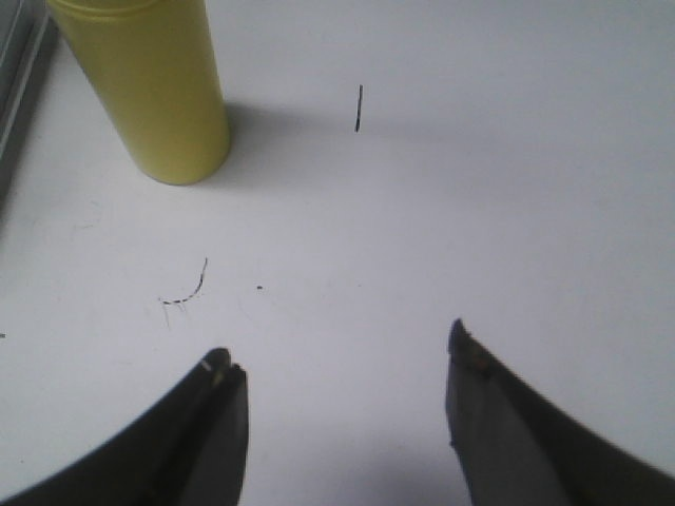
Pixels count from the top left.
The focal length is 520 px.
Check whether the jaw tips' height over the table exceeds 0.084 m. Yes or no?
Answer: yes
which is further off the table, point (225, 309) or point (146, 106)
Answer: point (146, 106)
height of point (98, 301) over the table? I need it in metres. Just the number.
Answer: 0.000
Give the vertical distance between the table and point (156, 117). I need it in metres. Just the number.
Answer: 0.076
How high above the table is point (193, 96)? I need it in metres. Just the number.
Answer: 0.081
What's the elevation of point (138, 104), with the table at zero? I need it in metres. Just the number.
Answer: 0.087
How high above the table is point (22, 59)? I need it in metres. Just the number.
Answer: 0.025
